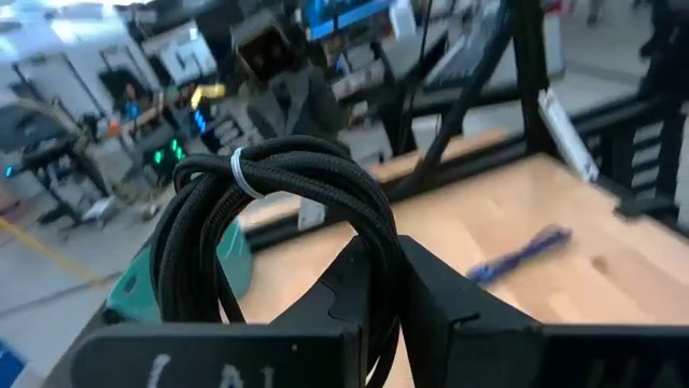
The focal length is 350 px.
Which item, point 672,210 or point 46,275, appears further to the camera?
point 46,275

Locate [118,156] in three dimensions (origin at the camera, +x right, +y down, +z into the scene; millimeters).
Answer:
(-2791, -493, 4226)

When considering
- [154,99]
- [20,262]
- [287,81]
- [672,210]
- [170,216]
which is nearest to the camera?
[170,216]

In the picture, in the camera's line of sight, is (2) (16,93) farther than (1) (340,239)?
Yes

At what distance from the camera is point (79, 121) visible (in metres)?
4.169

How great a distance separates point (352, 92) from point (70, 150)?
4.620m

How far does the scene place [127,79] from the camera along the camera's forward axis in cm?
455.5

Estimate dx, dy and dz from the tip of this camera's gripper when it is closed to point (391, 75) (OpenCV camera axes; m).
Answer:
(0.029, -0.126, 0.197)

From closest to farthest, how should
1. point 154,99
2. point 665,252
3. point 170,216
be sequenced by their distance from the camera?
point 170,216 → point 665,252 → point 154,99

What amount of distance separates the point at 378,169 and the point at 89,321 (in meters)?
2.431

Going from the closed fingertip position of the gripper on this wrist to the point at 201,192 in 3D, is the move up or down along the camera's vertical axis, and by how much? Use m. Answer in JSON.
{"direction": "up", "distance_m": 0.020}

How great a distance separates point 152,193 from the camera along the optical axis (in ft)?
13.941

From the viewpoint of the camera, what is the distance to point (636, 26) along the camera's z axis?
11.166 ft

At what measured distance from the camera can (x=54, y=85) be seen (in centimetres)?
411.1

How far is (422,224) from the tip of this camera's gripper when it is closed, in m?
0.443

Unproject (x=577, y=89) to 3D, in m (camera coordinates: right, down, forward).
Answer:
(1.807, -0.841, 2.711)

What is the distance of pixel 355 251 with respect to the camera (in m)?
0.094

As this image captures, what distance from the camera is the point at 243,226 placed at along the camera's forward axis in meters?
0.722

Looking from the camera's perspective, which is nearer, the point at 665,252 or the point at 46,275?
the point at 665,252

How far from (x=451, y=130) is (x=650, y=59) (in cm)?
34.8

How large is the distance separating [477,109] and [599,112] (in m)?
0.245

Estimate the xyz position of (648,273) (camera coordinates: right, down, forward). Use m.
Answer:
(0.300, 0.076, 0.343)

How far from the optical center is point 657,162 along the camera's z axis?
0.597 meters

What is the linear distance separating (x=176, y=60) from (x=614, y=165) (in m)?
5.325

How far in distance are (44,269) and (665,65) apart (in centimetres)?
449.1

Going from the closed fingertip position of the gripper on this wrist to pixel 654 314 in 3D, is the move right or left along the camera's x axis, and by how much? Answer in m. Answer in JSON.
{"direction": "right", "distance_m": 0.265}

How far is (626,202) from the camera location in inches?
16.75
